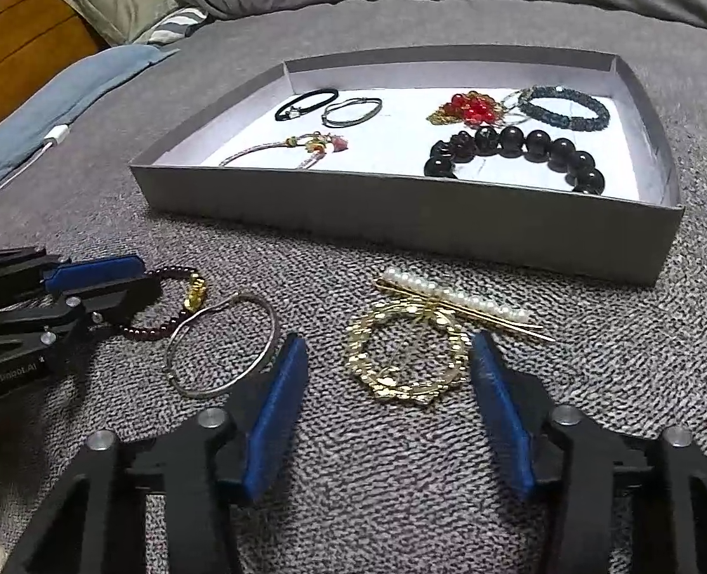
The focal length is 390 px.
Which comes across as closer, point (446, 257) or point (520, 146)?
point (446, 257)

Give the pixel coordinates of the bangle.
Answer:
(222, 352)

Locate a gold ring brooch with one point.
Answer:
[406, 358]

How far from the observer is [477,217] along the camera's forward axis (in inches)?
5.11

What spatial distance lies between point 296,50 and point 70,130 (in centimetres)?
44.7

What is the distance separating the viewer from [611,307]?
115mm

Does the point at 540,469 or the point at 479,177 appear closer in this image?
the point at 540,469

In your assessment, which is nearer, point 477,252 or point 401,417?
point 401,417

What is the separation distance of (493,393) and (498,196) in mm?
65

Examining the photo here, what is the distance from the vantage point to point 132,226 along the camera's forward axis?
230mm

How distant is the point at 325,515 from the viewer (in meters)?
0.098

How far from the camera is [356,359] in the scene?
0.411ft

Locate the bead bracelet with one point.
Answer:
[168,301]

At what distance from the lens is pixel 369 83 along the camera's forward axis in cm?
29.9

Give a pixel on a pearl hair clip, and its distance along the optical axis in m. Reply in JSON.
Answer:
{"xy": [457, 301], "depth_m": 0.133}

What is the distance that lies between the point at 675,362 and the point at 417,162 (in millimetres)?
162

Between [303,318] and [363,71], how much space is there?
24.6 cm

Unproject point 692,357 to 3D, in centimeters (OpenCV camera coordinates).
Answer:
(11.0, 2.7, 9.1)

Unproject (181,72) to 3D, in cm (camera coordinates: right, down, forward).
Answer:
(-30.4, -35.4, 54.8)

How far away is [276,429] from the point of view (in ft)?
0.288

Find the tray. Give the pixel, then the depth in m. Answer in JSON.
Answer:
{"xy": [409, 212], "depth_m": 0.142}

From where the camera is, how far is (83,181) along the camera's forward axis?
1.071 ft
